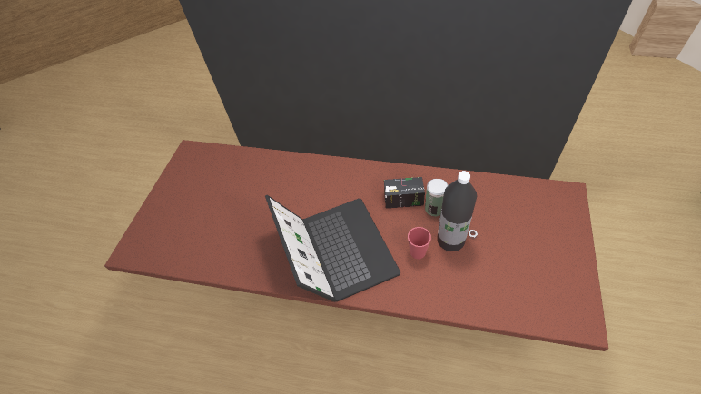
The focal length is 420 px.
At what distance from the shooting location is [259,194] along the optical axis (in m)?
1.479

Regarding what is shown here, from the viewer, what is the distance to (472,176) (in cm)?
144.6

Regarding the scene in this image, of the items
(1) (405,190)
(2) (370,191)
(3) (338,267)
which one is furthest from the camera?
(2) (370,191)

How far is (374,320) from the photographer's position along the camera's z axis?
1.971 metres

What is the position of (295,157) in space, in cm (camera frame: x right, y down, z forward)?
(-20.4, -14.6, 157.3)

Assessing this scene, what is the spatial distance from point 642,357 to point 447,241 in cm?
125.1

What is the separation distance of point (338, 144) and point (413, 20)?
735 mm

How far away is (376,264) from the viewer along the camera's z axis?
1259mm

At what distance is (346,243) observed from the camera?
1.311m

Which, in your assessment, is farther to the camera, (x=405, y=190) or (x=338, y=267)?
(x=405, y=190)

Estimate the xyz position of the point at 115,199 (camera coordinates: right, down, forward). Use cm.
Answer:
(-140.7, 1.6, 257.5)

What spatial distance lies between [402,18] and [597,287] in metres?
1.053

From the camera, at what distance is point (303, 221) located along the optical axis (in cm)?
138.0

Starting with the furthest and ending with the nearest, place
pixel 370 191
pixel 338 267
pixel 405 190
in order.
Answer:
pixel 370 191, pixel 405 190, pixel 338 267

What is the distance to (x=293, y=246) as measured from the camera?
116.7 cm

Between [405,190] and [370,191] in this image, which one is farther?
[370,191]

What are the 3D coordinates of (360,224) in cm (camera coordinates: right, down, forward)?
(3.4, 9.0, 135.1)

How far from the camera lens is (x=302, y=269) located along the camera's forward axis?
1125mm

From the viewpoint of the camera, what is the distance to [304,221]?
1.377 meters

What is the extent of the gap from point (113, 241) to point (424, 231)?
6.328 feet

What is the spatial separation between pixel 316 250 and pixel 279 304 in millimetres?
876

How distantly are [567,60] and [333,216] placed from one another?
965mm
